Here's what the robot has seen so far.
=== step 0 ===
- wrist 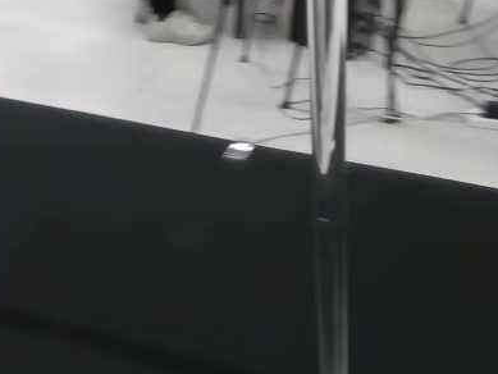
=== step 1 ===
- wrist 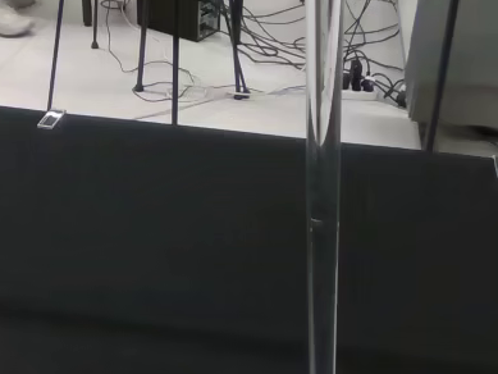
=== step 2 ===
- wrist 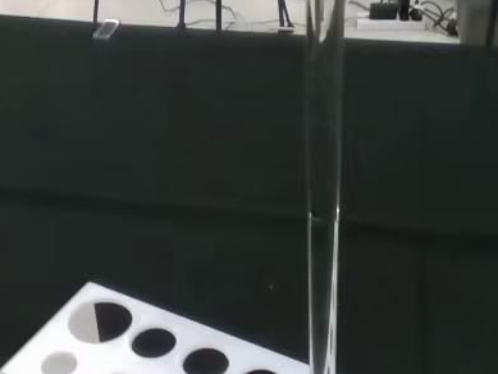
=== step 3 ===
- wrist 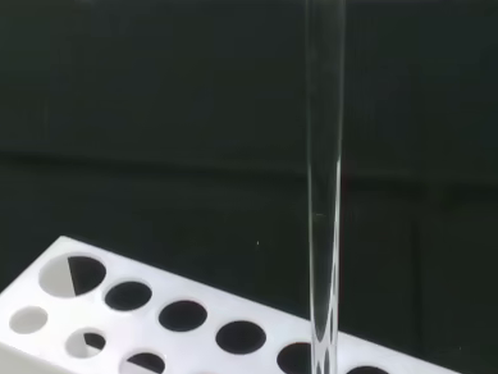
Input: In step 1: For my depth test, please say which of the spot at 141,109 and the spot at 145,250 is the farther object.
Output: the spot at 141,109
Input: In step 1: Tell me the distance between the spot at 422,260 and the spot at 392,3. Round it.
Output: 10 ft
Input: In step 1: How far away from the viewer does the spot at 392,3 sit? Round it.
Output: 12 ft
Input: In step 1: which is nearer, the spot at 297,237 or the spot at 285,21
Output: the spot at 297,237
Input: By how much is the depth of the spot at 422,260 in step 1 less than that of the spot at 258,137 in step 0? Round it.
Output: 6 ft
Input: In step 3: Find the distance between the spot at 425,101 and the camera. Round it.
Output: 2 ft
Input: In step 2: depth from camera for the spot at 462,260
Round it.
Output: 2 ft
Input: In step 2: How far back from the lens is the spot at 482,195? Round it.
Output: 2 ft
